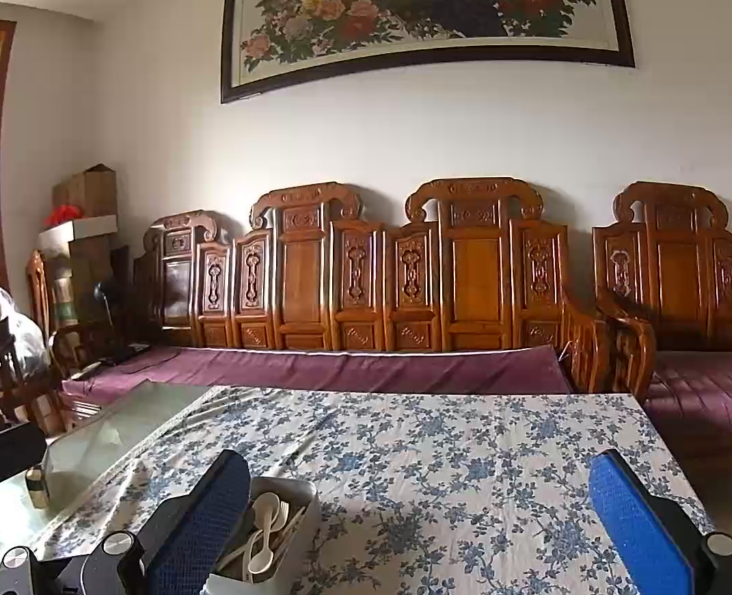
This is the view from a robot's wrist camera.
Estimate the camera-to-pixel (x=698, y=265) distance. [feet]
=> Maybe 4.1 ft.
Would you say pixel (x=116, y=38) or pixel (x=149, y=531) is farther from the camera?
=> It's pixel (x=116, y=38).
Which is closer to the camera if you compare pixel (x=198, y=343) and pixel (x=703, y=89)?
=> Pixel (x=703, y=89) is nearer the lens.
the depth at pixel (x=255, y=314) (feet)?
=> It's about 5.9 ft away.
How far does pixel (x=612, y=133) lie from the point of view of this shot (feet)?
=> About 4.4 ft from the camera.
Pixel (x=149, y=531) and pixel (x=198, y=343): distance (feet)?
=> About 6.5 ft apart.
